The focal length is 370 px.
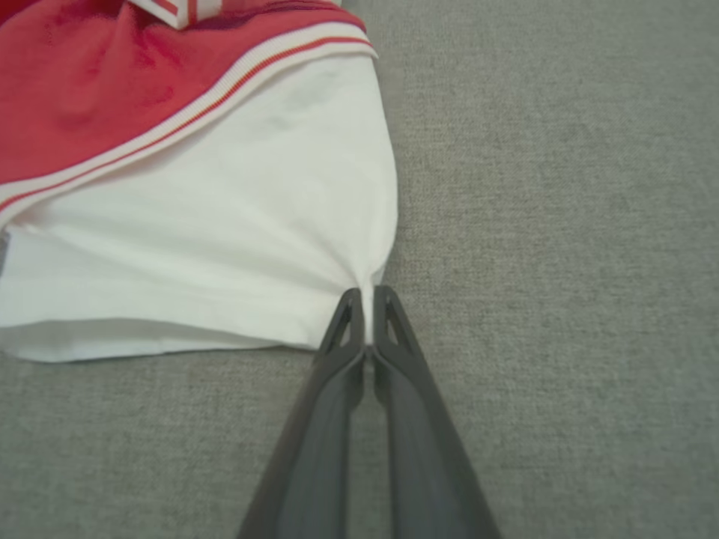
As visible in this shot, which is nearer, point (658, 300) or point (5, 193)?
point (658, 300)

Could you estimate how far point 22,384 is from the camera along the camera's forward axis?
107 millimetres

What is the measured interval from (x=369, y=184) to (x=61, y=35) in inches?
6.45

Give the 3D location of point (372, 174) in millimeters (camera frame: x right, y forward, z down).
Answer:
(4, 124, -32)

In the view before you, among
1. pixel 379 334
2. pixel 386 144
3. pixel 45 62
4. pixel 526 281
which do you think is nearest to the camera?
pixel 379 334

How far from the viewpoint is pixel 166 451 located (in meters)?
0.096

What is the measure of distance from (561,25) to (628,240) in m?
0.124

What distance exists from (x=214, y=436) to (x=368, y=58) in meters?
0.145

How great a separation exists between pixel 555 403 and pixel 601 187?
7.4 cm

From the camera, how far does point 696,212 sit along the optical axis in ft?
0.372

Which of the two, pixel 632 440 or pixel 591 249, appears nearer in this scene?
pixel 632 440

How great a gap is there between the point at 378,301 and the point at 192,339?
0.057 meters

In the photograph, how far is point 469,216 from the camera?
11.9 cm

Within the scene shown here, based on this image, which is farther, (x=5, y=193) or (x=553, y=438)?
(x=5, y=193)

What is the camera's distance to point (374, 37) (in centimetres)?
17.4

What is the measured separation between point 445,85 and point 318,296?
0.344ft

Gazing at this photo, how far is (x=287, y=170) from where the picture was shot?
12.7cm

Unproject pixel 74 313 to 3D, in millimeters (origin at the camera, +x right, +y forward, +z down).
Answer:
(-85, 107, 13)

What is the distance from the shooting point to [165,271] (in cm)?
11.5

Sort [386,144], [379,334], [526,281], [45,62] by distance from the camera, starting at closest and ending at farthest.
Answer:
[379,334], [526,281], [386,144], [45,62]

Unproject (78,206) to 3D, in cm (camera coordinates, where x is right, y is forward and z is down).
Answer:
(-9.7, 12.3, -2.2)

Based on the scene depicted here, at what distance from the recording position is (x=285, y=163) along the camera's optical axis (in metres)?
0.128

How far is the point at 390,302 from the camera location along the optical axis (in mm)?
94
